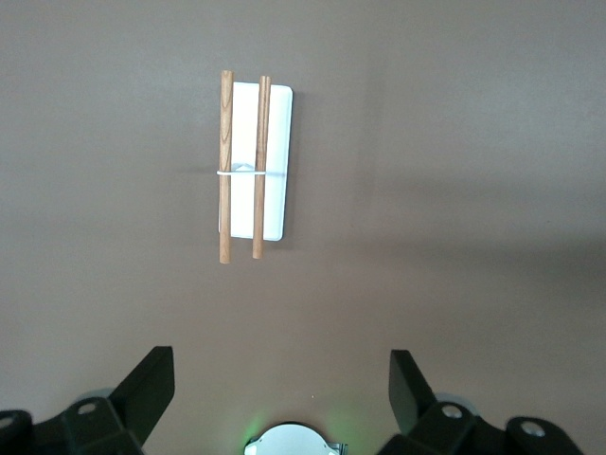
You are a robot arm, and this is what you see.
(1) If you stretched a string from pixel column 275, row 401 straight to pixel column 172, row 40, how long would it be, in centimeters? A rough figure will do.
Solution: ~64 centimetres
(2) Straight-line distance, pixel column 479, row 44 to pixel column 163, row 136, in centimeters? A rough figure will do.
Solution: ~49 centimetres
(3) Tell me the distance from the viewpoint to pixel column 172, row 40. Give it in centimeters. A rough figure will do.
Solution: ~54 centimetres
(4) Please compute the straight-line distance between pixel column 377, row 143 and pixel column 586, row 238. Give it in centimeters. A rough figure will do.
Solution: ~37 centimetres
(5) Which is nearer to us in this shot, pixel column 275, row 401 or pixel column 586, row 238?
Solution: pixel column 586, row 238
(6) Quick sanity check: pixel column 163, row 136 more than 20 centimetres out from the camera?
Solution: yes
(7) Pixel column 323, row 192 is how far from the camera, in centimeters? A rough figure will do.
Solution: ~59 centimetres
